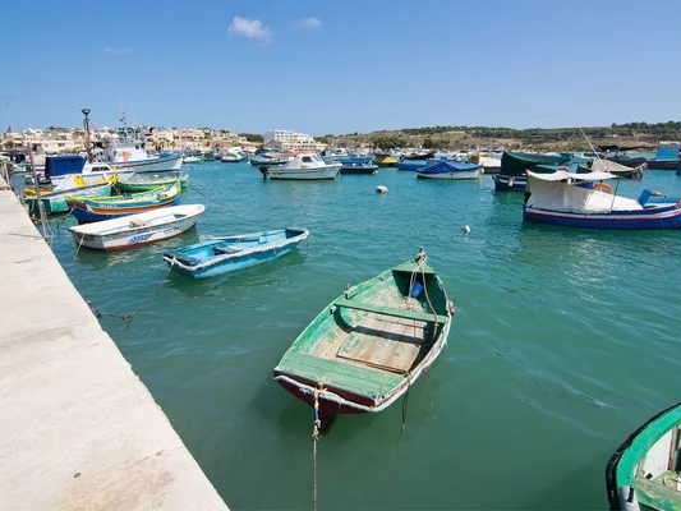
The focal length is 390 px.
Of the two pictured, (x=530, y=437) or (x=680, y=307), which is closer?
(x=530, y=437)

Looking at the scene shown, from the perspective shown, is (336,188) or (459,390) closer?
(459,390)

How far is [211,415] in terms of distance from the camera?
645 centimetres

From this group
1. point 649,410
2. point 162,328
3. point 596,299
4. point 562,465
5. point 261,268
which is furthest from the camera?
point 261,268

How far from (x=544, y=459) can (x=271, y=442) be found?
4.03 m

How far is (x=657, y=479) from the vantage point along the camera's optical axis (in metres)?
4.18

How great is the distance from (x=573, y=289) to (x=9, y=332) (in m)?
13.7

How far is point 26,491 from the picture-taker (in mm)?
3251

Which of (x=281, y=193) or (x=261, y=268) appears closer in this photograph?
(x=261, y=268)

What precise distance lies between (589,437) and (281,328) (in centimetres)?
637

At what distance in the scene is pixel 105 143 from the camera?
3739cm

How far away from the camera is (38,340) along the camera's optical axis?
5.57m

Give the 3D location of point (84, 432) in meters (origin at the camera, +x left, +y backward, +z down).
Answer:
(2.56, -3.91, 1.77)

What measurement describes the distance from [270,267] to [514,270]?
8.74 meters

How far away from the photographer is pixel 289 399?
22.1 feet

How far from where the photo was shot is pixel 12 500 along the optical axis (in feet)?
10.4

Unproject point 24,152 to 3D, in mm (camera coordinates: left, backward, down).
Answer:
(45520, -56377, -14833)

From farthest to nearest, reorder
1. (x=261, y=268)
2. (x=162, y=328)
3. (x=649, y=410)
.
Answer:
(x=261, y=268), (x=162, y=328), (x=649, y=410)

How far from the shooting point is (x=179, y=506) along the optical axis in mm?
3127

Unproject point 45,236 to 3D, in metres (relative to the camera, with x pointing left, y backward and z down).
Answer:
(9.04, -11.97, -0.57)

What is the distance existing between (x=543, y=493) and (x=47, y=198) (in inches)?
1022

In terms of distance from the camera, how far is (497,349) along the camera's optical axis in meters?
8.58

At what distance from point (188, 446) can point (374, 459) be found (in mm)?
2774
